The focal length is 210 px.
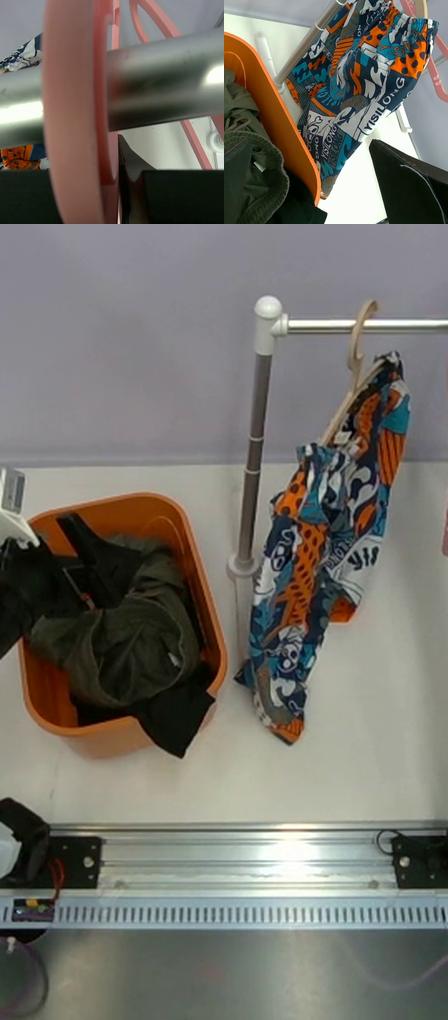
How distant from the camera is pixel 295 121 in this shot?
580mm

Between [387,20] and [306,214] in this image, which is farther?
[387,20]

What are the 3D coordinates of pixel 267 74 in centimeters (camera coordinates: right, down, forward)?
(-13.4, -7.2, 39.0)

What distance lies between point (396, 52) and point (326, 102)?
0.219 metres

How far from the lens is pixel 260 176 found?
0.382 meters

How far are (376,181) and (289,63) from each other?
0.444 meters

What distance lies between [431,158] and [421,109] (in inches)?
8.00

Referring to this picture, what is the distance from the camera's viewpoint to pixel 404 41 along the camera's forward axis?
32.2cm

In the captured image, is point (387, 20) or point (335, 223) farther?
point (335, 223)

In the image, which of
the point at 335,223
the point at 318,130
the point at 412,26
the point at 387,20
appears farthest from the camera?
the point at 335,223

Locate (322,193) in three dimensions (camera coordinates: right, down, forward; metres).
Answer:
(-0.033, 0.194, 0.484)

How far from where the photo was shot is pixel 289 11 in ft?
2.319

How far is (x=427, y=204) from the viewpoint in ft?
0.263

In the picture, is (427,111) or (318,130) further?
(427,111)

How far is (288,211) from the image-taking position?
31.5cm

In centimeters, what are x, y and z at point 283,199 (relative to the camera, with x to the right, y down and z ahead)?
(-8.7, 14.4, 32.7)

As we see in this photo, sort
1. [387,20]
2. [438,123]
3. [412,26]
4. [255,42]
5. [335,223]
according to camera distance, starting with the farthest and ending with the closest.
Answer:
[438,123], [255,42], [335,223], [387,20], [412,26]

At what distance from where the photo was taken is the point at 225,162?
98mm

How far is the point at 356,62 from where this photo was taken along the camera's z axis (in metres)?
0.361

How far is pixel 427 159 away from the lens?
2.897 ft

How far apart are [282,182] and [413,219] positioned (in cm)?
29.6

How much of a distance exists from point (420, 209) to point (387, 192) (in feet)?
0.119

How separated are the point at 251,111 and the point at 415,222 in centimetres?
36.3
